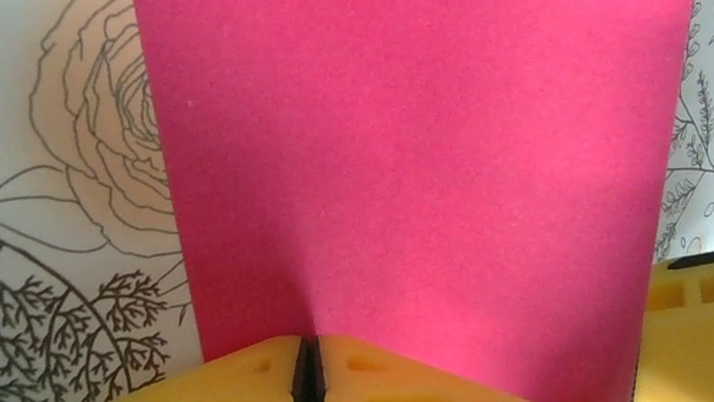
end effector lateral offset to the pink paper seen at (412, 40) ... 1.5 centimetres right
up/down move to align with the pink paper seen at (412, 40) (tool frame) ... 5.1 centimetres up
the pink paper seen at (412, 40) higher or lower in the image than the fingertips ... higher
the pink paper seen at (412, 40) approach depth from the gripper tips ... 1.2 centimetres
